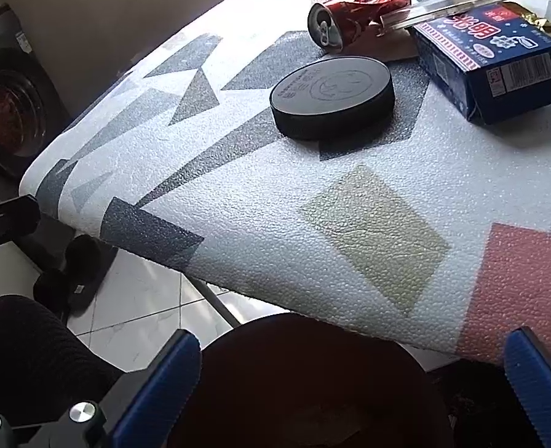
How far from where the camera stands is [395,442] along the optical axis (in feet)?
1.287

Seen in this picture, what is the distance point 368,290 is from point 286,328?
0.197 metres

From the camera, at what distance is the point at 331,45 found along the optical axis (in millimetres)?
340

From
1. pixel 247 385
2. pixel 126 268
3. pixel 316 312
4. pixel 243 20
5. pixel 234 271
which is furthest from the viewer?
pixel 126 268

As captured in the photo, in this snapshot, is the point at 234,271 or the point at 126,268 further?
the point at 126,268

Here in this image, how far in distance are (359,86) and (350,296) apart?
154mm

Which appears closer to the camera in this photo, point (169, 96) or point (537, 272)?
point (537, 272)

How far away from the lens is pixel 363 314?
16.7cm

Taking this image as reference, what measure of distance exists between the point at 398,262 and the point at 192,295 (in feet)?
2.499

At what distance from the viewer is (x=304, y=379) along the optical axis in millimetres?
395

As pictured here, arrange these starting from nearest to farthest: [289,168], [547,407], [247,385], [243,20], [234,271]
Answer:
[547,407] → [234,271] → [289,168] → [247,385] → [243,20]

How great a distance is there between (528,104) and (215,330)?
72.5 cm

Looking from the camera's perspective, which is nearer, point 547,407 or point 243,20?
point 547,407

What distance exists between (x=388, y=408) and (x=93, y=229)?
0.361m

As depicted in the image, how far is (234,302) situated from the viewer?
2.647 feet

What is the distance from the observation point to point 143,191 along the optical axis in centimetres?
28.7

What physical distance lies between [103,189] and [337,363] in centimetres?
28.5

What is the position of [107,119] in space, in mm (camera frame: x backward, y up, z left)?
(-432, 128, 217)

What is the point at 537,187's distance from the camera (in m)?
0.167

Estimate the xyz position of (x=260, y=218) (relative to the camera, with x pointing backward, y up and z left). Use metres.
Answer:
(-0.220, 0.003, 0.009)

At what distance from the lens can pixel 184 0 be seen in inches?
44.81

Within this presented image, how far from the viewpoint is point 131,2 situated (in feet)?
3.647

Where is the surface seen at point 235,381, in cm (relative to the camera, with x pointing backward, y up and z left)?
(-37.1, -16.2, 4.7)
